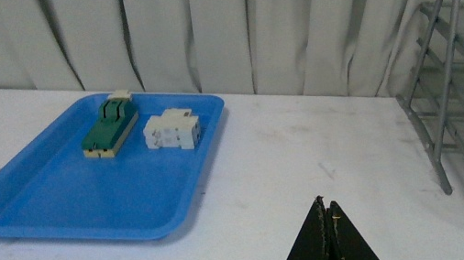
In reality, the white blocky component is 8 cm wide.
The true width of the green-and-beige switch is 5 cm.
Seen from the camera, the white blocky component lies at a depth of 55 cm.
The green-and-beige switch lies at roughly 57 cm from the camera.
